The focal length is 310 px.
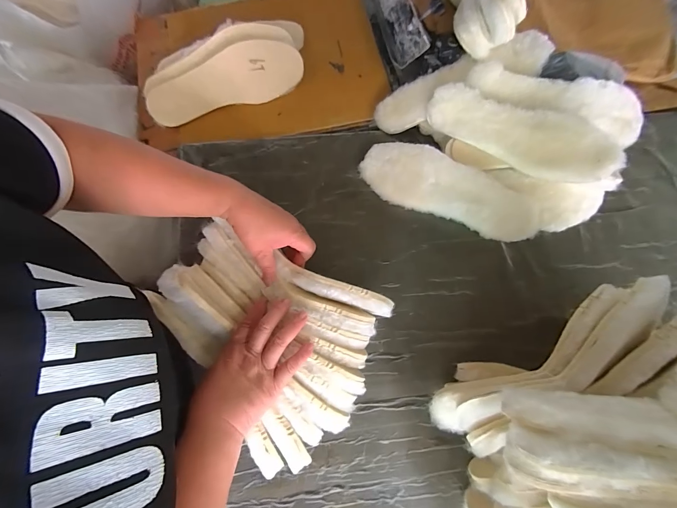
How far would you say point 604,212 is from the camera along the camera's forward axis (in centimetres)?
53.9

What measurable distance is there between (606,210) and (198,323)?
672 mm

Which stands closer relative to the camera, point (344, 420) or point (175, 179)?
point (175, 179)

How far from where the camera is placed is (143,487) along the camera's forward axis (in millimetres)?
207

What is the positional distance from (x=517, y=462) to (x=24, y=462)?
358 mm

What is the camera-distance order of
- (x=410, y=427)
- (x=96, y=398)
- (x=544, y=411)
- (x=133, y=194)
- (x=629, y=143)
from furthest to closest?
1. (x=629, y=143)
2. (x=410, y=427)
3. (x=133, y=194)
4. (x=544, y=411)
5. (x=96, y=398)

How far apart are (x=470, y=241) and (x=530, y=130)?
0.18m

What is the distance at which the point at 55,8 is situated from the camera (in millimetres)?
579

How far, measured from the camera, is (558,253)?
0.52 metres

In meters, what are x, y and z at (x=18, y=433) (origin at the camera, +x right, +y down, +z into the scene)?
(-0.172, 0.096, 0.168)

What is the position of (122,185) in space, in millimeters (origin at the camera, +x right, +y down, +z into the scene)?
(-234, -74, 339)

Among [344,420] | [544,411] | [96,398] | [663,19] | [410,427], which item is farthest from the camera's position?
[663,19]

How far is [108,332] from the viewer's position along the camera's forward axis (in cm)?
21.7

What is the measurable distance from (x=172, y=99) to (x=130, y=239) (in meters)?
0.26

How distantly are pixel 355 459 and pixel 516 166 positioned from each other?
1.613 ft

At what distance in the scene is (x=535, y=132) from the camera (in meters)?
0.46

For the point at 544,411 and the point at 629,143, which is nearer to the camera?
the point at 544,411

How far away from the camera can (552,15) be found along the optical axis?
2.087 feet

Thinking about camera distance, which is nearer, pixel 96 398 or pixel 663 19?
pixel 96 398

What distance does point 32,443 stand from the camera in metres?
0.17

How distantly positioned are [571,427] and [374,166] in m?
0.41

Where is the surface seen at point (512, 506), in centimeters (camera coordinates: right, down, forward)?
(18.0, 26.2, 32.5)

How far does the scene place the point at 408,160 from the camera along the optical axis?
0.51 m
